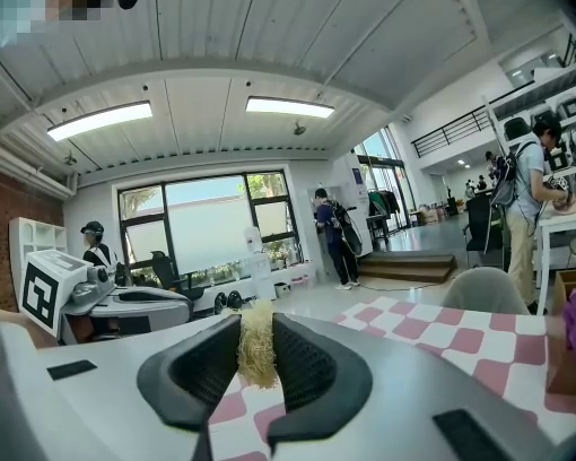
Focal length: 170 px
In this picture, how far from the camera is the surface at (x=115, y=191) in feet? Reply in plain English.
=> Close to 7.2 ft.
What's the depth of the surface at (x=359, y=184) in this frame in feet? Reply in plain English.
=> Around 14.8 ft.
20 ft — is the surface at (x=269, y=254) closer than that to the camera?
=> Yes
Tell me how far into the scene the surface at (x=203, y=102) sits, measured from the camera. [feet] Reply in plain English.
=> The depth is 5.5 ft.
